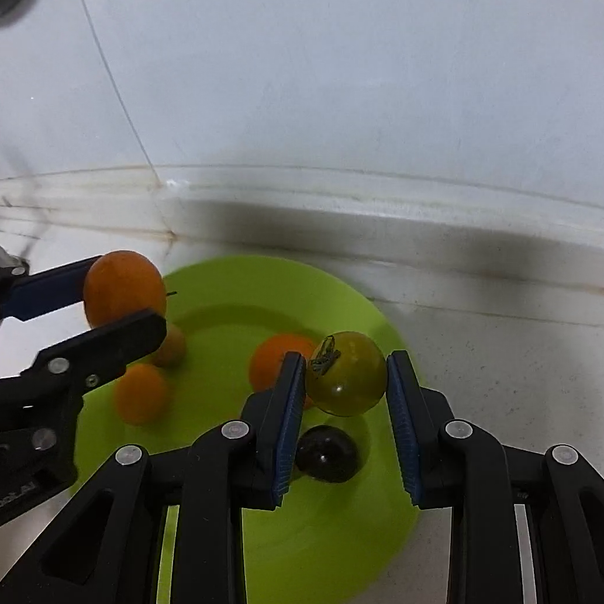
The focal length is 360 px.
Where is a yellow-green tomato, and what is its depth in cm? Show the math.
Location: (345, 375)
Opposite edges: (346, 331), (346, 416)
Span in the image = 416 - 331 = 85 px
Real span ~ 2.8 cm
Depth = focal length * real span / span in the image = 360 * 2.8 / 85 = 11.9 cm
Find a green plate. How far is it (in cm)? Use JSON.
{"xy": [312, 552], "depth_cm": 12.8}
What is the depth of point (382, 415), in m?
0.166
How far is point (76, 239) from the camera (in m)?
0.289
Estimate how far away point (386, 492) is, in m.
0.141
